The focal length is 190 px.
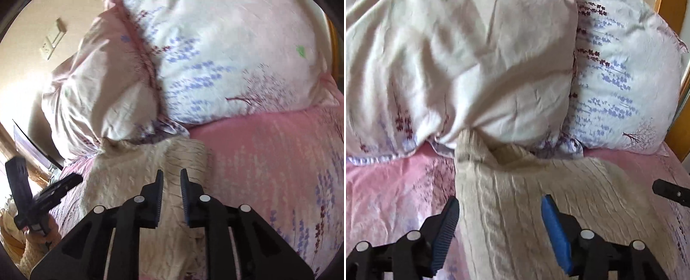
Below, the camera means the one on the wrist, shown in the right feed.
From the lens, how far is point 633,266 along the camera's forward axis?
0.048 metres

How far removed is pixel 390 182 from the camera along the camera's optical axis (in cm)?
15.3

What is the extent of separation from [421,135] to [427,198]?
6.7 cm

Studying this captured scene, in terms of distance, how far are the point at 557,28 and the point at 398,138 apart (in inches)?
8.42

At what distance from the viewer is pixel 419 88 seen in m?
0.142

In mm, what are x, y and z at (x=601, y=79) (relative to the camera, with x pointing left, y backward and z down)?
(-125, -249, -92)

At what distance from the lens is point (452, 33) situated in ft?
0.398

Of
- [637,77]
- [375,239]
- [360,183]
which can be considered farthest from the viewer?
[637,77]

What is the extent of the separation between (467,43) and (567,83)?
0.137 metres

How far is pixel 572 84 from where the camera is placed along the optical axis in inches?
9.95

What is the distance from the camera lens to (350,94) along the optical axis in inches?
4.48

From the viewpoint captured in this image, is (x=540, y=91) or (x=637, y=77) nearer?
(x=540, y=91)

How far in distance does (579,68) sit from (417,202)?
0.265 metres

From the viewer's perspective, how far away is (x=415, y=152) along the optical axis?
185 millimetres

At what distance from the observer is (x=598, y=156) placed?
0.943 ft

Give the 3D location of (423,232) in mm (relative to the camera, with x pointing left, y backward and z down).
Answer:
(42, -69, 41)

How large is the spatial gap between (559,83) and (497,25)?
10.4cm

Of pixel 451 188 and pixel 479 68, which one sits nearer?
pixel 479 68

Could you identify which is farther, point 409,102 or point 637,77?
point 637,77

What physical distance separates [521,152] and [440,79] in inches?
4.55

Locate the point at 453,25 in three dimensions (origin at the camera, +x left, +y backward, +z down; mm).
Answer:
(48, -119, -91)

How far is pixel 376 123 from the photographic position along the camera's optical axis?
150 mm

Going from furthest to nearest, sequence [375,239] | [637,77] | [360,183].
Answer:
[637,77]
[360,183]
[375,239]
